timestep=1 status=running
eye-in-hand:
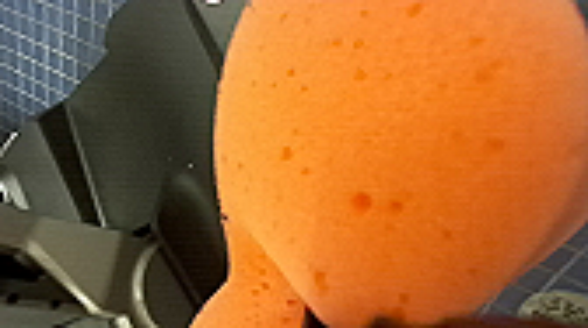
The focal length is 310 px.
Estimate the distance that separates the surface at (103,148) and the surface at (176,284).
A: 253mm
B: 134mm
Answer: A: 253mm
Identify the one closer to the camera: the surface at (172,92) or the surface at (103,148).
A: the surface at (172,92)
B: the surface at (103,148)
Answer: A: the surface at (172,92)
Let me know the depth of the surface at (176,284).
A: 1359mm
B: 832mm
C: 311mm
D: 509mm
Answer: C: 311mm
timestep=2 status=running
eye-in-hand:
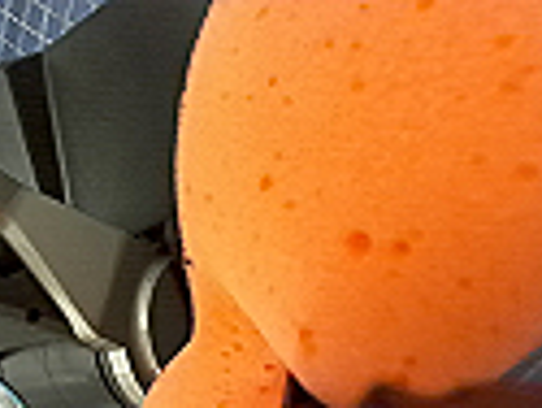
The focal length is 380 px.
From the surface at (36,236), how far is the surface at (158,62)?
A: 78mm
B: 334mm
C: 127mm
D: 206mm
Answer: D: 206mm
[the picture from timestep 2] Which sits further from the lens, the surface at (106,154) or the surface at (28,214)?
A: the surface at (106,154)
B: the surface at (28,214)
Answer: A: the surface at (106,154)
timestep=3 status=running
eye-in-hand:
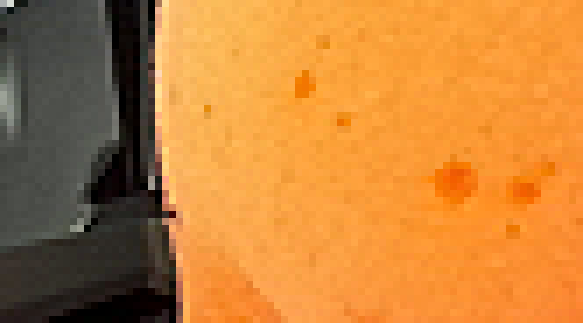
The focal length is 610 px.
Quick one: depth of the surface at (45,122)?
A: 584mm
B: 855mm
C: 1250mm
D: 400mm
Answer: A: 584mm
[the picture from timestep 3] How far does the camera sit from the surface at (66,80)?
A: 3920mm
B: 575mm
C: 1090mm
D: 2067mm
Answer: B: 575mm
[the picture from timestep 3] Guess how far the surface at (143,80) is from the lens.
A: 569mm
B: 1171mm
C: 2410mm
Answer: A: 569mm
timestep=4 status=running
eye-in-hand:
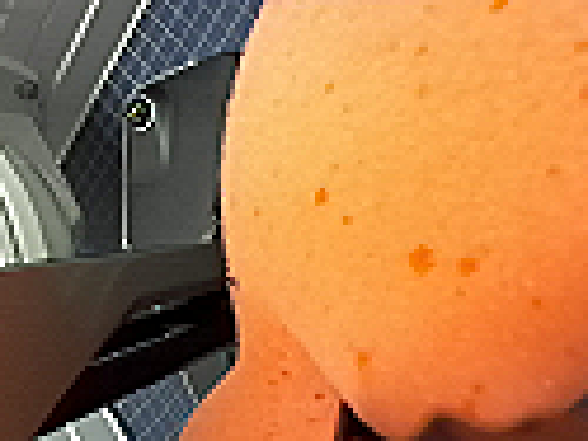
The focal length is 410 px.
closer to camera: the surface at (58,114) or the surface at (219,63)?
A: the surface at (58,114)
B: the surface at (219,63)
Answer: B: the surface at (219,63)
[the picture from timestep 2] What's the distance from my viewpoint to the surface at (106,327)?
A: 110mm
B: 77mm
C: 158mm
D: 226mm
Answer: D: 226mm
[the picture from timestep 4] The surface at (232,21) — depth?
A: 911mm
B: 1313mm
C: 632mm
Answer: A: 911mm
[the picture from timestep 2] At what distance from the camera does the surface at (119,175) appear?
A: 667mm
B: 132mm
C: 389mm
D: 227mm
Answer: C: 389mm
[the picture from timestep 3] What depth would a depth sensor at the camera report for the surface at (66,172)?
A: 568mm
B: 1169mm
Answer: A: 568mm
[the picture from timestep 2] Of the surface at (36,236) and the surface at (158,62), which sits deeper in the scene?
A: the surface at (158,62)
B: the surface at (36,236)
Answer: A: the surface at (158,62)
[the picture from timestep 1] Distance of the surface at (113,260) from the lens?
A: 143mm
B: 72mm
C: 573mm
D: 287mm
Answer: D: 287mm
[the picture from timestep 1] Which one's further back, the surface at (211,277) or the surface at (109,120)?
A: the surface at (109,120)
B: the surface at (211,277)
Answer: A: the surface at (109,120)
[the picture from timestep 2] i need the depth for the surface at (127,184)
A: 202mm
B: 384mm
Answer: B: 384mm
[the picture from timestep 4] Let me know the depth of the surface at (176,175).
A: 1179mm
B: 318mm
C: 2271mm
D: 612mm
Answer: D: 612mm
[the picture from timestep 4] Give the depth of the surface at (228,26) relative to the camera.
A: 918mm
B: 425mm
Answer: A: 918mm
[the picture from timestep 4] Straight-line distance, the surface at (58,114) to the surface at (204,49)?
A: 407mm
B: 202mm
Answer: A: 407mm
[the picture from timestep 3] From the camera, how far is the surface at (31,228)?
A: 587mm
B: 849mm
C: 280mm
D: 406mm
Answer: A: 587mm
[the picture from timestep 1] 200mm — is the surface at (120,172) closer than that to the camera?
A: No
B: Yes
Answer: A: No
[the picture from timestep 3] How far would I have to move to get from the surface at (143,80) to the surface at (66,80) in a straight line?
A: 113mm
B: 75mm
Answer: B: 75mm
